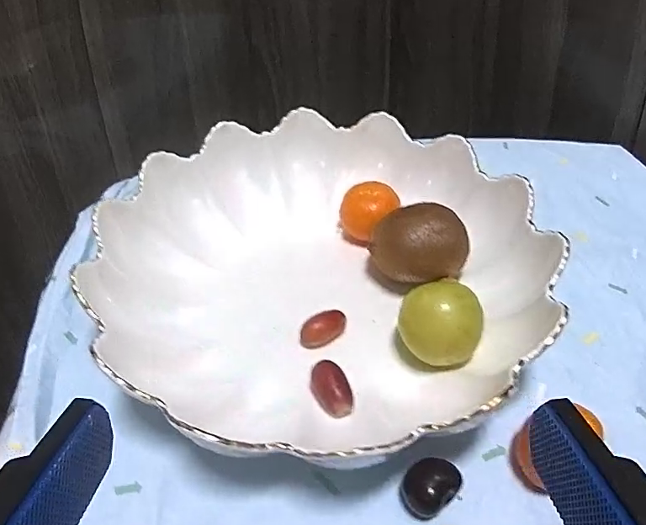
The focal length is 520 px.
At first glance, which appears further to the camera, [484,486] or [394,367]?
[394,367]

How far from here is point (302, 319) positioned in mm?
322

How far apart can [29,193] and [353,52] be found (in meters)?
0.46

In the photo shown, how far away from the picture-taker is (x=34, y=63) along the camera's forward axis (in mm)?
403

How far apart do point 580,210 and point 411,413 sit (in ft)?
0.86

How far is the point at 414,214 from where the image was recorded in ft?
1.04

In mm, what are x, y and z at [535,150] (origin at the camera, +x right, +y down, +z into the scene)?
(217, -114, 488)

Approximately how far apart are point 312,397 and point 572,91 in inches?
19.23

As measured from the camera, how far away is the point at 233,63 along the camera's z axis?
562 millimetres

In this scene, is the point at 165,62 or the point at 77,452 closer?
the point at 77,452

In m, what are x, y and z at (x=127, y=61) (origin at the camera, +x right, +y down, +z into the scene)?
(-0.199, -0.204, 0.472)

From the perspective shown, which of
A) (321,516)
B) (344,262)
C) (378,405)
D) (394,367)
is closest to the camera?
(321,516)

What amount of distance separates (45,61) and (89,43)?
48 millimetres

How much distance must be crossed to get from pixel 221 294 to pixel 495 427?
0.630 ft

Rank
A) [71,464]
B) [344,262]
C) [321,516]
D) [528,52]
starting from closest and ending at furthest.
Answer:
[71,464] < [321,516] < [344,262] < [528,52]

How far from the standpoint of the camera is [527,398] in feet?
0.91

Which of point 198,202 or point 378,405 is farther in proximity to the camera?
point 198,202

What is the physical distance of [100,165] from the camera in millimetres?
509

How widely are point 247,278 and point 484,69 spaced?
1.507ft

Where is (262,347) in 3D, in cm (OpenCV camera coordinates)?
(-3.6, 5.1, 30.3)

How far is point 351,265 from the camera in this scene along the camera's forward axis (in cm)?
35.7

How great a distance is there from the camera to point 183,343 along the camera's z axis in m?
0.30

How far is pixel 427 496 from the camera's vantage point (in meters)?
0.22
